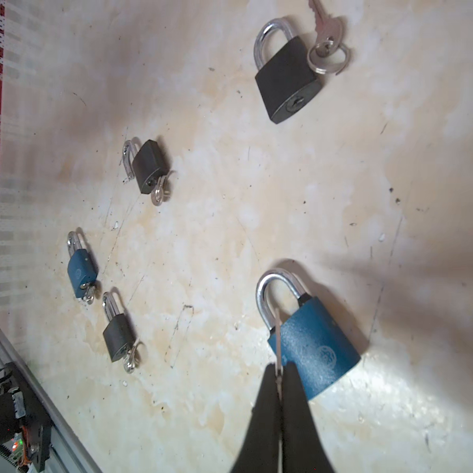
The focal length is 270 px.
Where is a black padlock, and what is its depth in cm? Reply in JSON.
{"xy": [288, 82], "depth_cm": 13.8}
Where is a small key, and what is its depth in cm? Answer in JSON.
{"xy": [328, 25], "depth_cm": 13.6}
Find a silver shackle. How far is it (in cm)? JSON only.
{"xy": [275, 273], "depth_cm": 14.7}
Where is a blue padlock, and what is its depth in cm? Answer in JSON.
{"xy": [81, 270], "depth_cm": 27.9}
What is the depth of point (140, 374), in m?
0.237
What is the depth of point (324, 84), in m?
0.139
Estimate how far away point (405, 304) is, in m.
0.117
